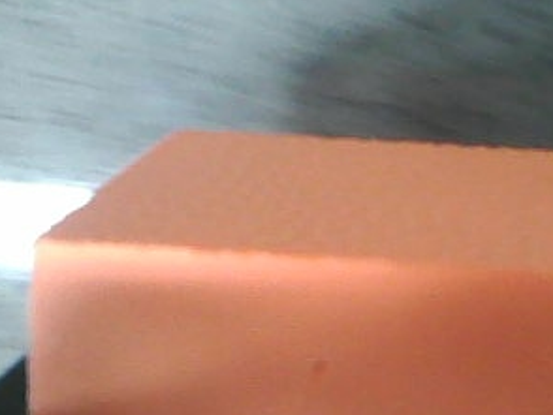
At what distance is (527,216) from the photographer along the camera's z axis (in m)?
0.099

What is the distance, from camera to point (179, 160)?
0.395 ft

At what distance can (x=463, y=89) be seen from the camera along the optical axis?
0.505ft

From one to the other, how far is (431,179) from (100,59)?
7.6 cm

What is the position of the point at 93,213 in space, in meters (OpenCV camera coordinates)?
(-0.019, 0.000, 0.097)

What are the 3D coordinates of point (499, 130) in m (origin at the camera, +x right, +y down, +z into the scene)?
(0.038, -0.013, 0.154)

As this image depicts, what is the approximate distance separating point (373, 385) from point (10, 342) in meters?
0.113

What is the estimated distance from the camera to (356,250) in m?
0.088

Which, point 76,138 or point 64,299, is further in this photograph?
point 76,138

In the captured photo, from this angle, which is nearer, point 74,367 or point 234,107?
point 74,367

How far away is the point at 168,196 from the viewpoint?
0.342 ft

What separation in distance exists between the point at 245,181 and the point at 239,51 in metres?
0.055

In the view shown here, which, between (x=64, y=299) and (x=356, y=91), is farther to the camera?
(x=356, y=91)

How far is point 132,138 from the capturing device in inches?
6.63

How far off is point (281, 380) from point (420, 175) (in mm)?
38

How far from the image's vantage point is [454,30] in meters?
0.152

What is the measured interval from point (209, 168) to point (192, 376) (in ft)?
0.111

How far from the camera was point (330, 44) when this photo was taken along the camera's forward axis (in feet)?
0.514

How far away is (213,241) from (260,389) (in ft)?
0.048

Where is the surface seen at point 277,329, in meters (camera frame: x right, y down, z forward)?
(0.000, 0.011, 0.088)

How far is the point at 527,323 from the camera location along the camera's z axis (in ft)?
0.276
